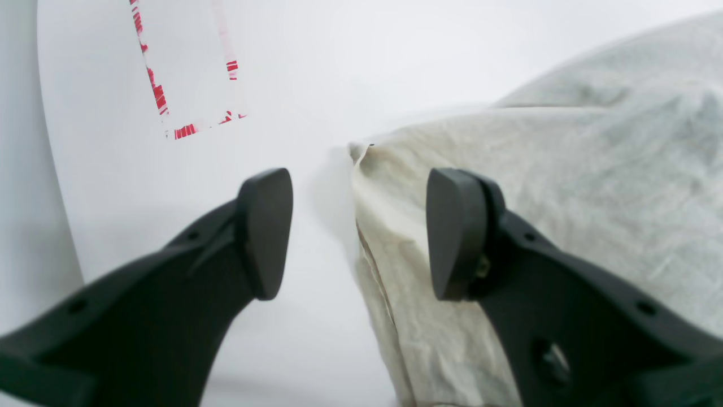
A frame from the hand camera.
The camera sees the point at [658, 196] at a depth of 17 cm.
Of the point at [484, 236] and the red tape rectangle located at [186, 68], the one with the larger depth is the red tape rectangle located at [186, 68].
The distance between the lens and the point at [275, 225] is 10 cm.
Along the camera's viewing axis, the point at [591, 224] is 18 cm out.
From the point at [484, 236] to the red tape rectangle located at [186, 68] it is 28 cm.
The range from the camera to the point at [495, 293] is 9 cm.
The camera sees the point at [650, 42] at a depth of 16 cm.
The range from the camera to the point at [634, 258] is 17 cm.
